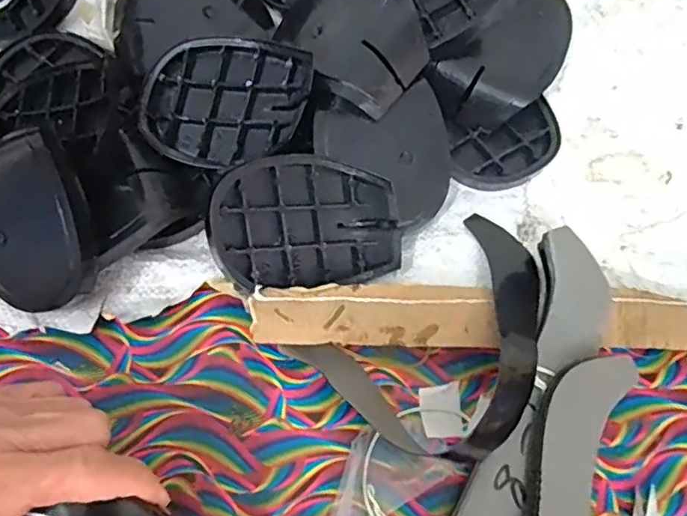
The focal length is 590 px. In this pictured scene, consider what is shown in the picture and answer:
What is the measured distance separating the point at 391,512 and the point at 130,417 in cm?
16.1

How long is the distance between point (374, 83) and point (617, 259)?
0.208 m

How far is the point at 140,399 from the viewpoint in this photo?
352 mm

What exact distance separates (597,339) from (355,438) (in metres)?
0.160

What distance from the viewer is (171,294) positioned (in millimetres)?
378

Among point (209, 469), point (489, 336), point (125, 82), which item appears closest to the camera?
point (209, 469)

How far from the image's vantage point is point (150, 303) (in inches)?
14.76

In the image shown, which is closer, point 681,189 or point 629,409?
point 629,409

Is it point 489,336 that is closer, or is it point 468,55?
point 489,336

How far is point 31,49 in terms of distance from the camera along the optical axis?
43.2 cm

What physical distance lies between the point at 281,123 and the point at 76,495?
0.817 ft

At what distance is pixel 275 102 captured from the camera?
1.298 feet

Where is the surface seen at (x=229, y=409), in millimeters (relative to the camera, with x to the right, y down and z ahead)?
(-70, 92, 356)

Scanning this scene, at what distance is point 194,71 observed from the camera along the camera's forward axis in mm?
401

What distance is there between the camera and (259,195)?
0.367 meters

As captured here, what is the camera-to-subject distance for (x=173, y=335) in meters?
0.373

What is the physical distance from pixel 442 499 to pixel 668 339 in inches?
7.16

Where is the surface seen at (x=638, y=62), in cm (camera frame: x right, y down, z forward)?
(21.9, -14.5, 45.2)

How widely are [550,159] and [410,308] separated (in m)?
0.160

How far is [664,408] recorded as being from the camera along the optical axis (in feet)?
1.263

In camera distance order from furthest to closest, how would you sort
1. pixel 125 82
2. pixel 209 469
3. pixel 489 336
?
pixel 125 82
pixel 489 336
pixel 209 469

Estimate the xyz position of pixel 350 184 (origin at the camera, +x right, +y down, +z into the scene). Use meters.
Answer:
(0.004, -0.048, 0.387)

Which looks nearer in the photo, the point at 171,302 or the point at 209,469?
the point at 209,469
